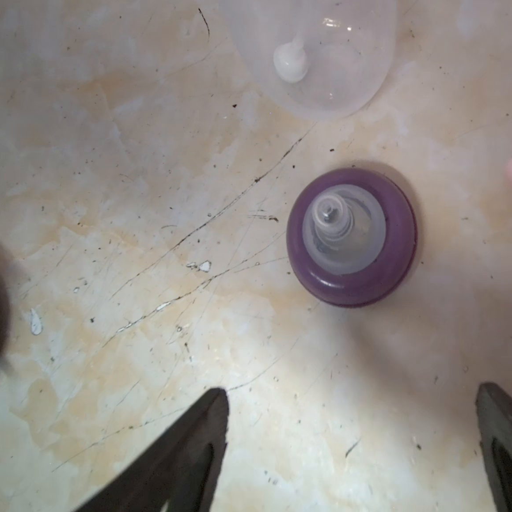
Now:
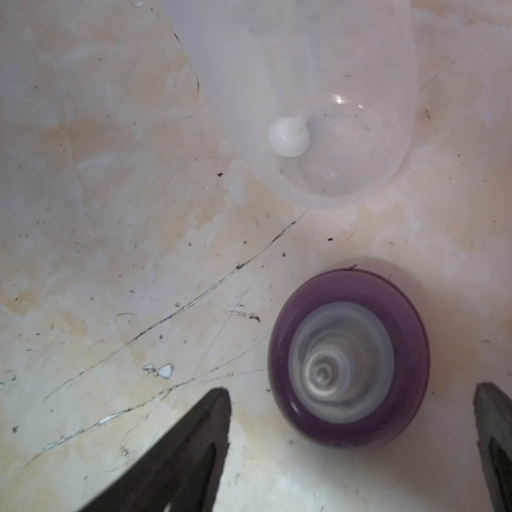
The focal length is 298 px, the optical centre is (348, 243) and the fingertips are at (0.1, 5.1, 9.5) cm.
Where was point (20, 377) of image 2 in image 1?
[91, 282]
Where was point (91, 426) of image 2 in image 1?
[151, 312]
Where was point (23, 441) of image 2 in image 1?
[100, 328]
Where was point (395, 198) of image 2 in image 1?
[386, 109]
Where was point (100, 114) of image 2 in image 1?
[127, 65]
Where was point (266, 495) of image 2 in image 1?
[292, 350]
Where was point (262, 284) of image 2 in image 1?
[277, 192]
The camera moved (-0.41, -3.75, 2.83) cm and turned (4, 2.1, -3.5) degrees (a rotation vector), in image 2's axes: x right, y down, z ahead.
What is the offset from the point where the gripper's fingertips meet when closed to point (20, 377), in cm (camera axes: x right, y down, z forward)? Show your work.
In image 1: (91, 282)
Lens distortion: small
Corrected for the turn = (91, 282) rotated by (-4, -2.1, 3.5) degrees = (66, 288)
Parallax in y = 288 - 377 = -89 px
Pixels from centre = 288 - 243 = 45 px
Depth = (focal length * move down - pixels from centre * move ahead) / parallax = (298 * (-3.75) - 45 * 2.83) / (-89) = (-1117.5 - 127.35) / (-89) = -1244.85 / (-89) = 14.0 cm
Right of the camera: about -15.5 cm
Down from the camera: about 5.9 cm
Offset = (right, down, depth) - fingertips = (-15.5, 5.9, 14.0) - (0.1, 5.1, 9.5) = (-15.6, 0.8, 4.5) cm
Between the fingers? no
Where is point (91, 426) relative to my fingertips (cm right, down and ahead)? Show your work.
In image 1: (151, 312)
Lens distortion: small
Corrected for the turn = (151, 312) rotated by (-4, -2.1, 3.5) degrees = (126, 323)
Parallax in y = 323 - 426 = -103 px
Pixels from centre = 323 - 243 = 80 px
Depth = (focal length * move down - pixels from centre * move ahead) / parallax = (298 * (-3.75) - 80 * 2.83) / (-103) = (-1117.5 - 226.4) / (-103) = -1343.9 / (-103) = 13.0 cm
Right of the camera: about -11.3 cm
Down from the camera: about 7.5 cm
Offset = (right, down, depth) - fingertips = (-11.3, 7.5, 13.0) - (0.1, 5.1, 9.5) = (-11.4, 2.4, 3.5) cm
Between the fingers? no
